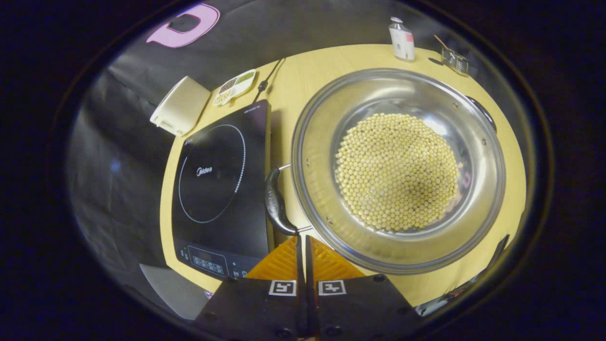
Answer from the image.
distance camera to the yellow worktop @ (x=300, y=79) (centimetres):
33
pixel (x=387, y=200) camera distance (centimetres):
18
straight-line distance the black induction cooktop @ (x=217, y=180) to pixel (x=307, y=117) (centimetres):
17
proximity winner pixel (x=258, y=260) vs the black induction cooktop @ (x=217, y=180):
pixel (x=258, y=260)
